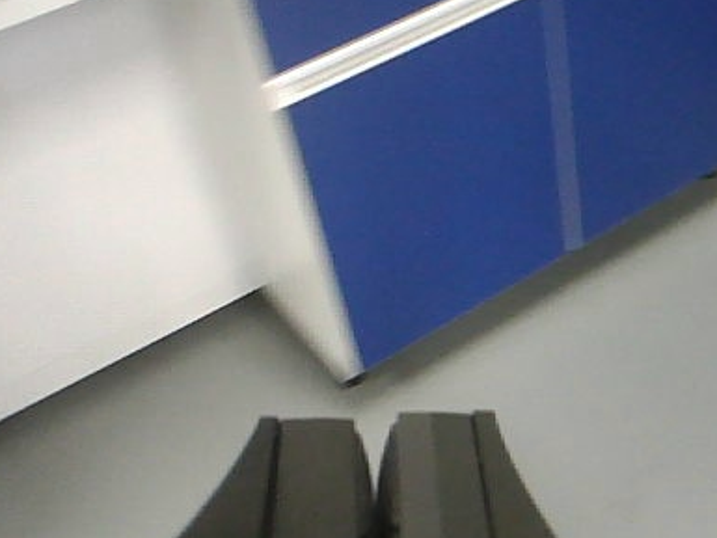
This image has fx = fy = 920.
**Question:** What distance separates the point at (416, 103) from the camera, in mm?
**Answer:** 1091 millimeters.

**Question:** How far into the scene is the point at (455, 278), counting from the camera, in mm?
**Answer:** 1265 millimeters.

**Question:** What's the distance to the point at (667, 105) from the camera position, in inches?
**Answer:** 52.0 inches.

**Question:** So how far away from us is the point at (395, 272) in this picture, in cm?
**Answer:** 120.7 centimeters.

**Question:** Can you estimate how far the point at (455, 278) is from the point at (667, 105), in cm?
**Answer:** 40.7 centimeters.

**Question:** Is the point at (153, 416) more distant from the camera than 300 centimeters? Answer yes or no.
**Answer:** No.

